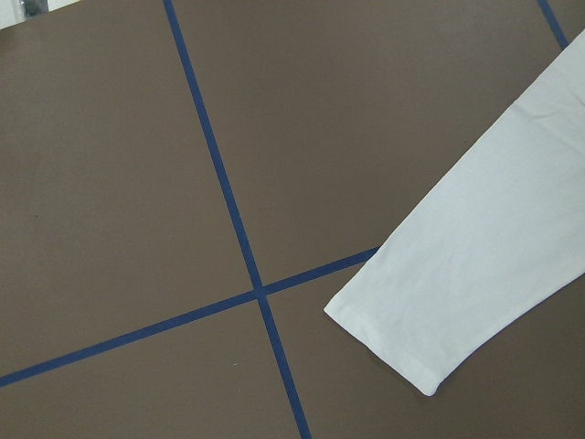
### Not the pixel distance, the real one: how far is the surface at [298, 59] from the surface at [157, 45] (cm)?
16.6

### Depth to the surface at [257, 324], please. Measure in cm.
43.7

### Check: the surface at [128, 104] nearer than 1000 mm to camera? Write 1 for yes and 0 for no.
1

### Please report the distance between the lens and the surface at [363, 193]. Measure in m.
0.451

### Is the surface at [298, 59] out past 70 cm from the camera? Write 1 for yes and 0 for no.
0

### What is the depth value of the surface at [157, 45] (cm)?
49.5

